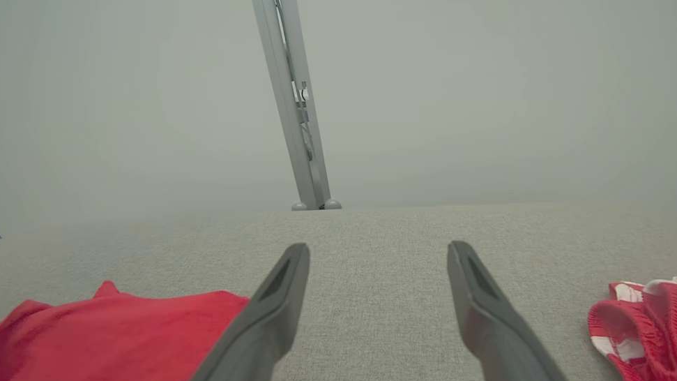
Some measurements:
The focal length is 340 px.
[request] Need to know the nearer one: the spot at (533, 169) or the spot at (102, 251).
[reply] the spot at (102, 251)
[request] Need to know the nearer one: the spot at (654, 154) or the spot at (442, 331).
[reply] the spot at (442, 331)
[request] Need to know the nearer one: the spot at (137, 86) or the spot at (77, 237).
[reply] the spot at (77, 237)
